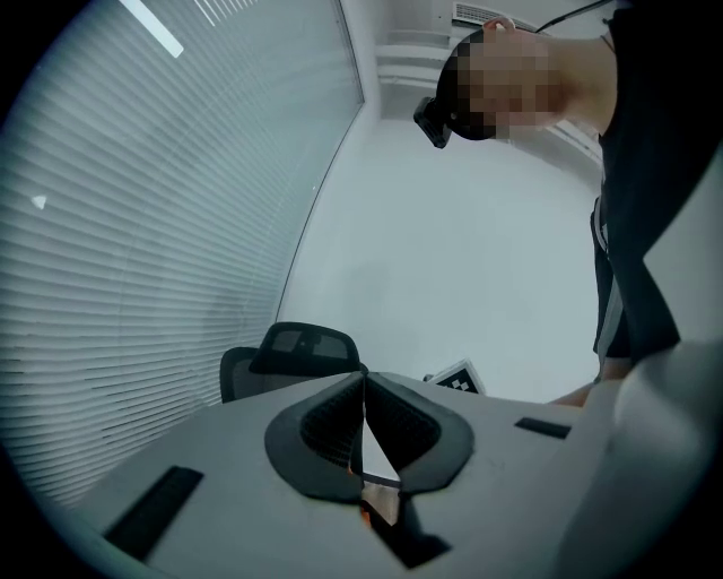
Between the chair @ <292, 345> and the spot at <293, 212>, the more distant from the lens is the spot at <293, 212>.
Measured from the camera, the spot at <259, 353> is 0.421 metres away.
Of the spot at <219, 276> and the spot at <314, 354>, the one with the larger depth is the spot at <314, 354>.
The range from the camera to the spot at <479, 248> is 0.868 metres.
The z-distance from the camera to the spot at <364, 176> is 1.056 metres.
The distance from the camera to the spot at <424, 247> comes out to 0.916 metres.
